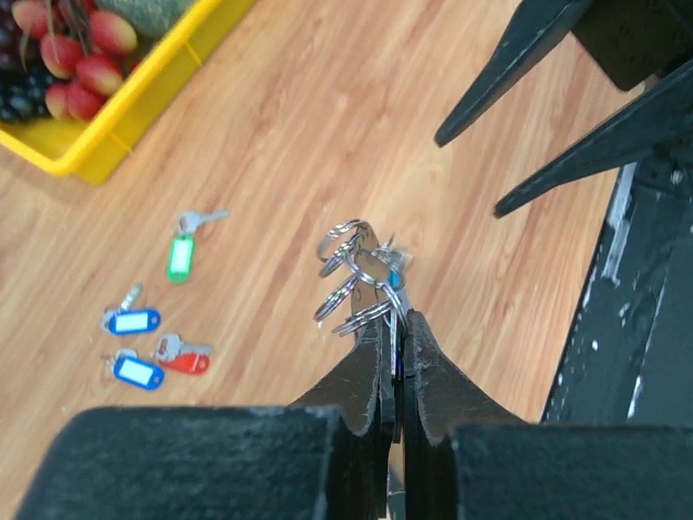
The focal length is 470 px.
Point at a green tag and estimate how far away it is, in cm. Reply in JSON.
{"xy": [182, 246], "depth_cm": 45.5}
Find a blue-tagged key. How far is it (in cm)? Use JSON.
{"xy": [131, 322], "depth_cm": 43.6}
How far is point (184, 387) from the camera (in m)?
0.418
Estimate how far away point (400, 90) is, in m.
0.504
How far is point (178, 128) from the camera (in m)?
0.503
